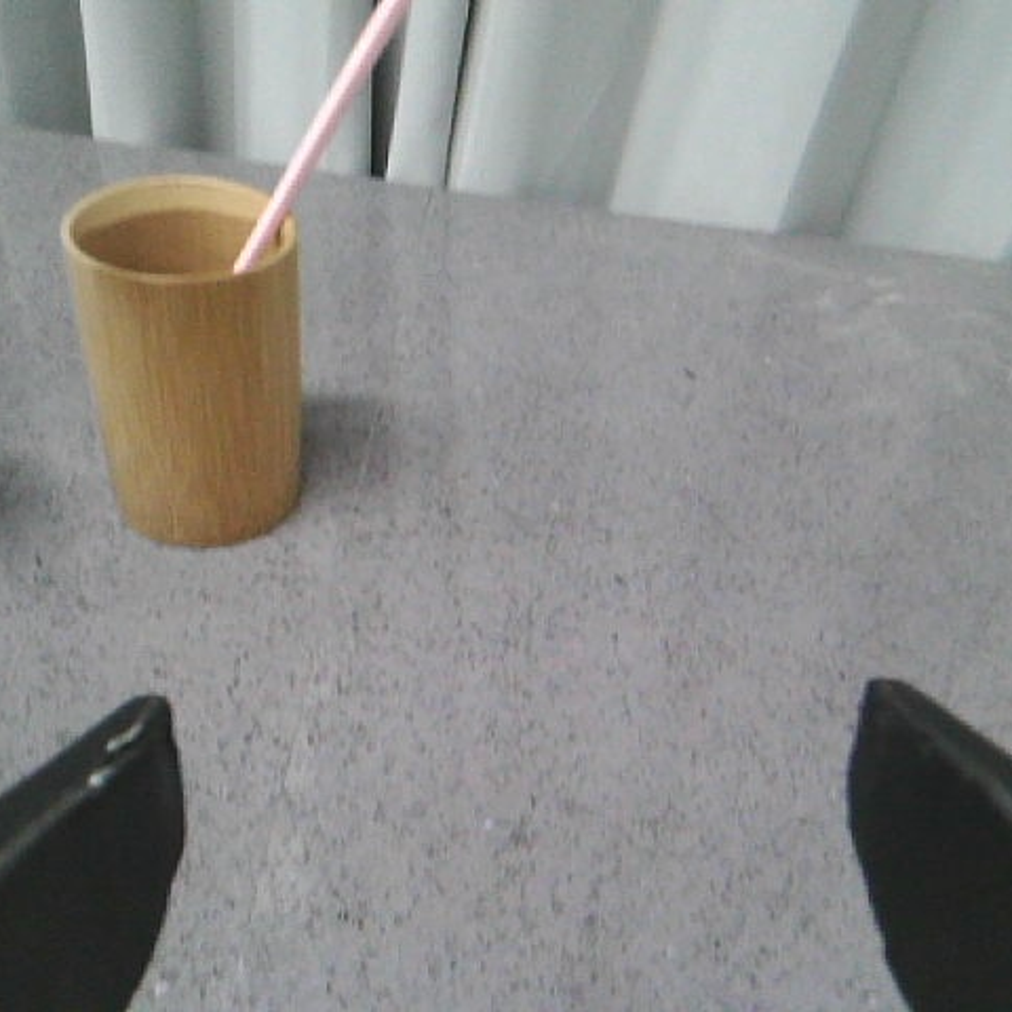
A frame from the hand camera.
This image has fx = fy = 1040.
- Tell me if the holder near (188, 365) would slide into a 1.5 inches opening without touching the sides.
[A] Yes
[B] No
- [B] No
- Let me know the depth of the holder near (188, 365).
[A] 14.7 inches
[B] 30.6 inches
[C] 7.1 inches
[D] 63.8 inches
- [A] 14.7 inches
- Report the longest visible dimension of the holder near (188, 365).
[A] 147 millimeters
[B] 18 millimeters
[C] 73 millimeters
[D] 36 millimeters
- [A] 147 millimeters
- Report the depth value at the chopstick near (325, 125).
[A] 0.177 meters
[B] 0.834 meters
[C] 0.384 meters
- [C] 0.384 meters
